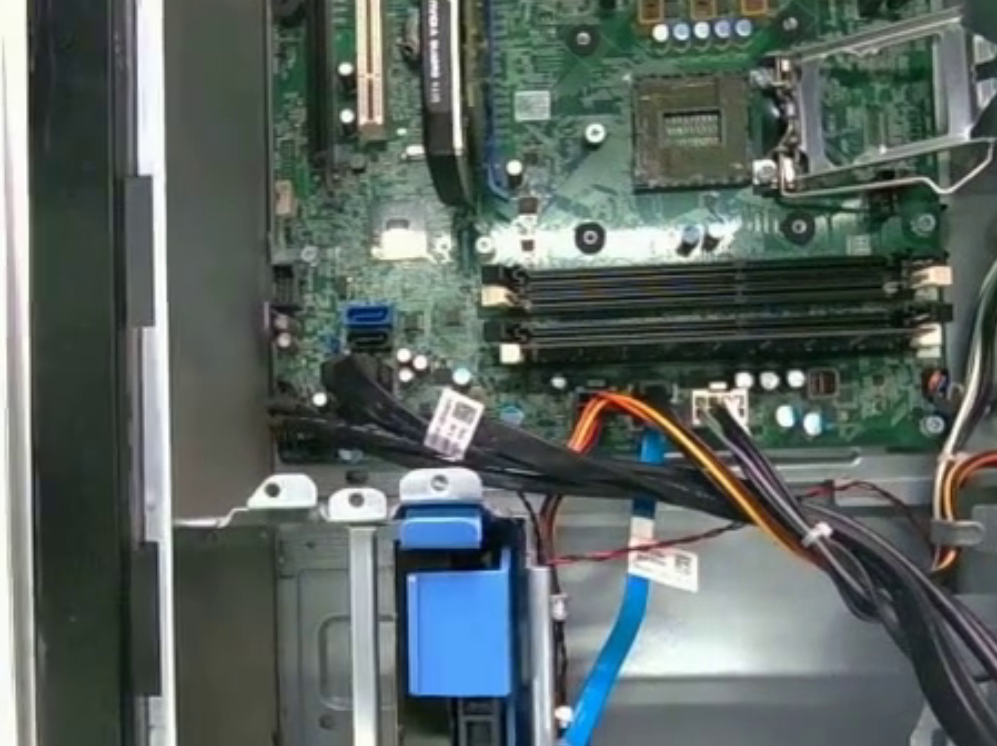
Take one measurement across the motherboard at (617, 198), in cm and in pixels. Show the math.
True span ≈ 24.2 cm
Endpoints: (274, 198), (938, 198)
Span in pixels = 938 − 274 = 664 px
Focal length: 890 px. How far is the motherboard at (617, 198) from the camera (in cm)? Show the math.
Depth = focal length × true span ÷ span in pixels = 890 × 24.2 ÷ 664 = 32.4 cm
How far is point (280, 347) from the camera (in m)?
0.330
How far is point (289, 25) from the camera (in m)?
0.337
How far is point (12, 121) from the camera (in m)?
0.370
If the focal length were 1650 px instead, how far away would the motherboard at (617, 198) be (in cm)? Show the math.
Depth = focal length × true span ÷ span in pixels = 1650 × 24.2 ÷ 664 = 60.1 cm
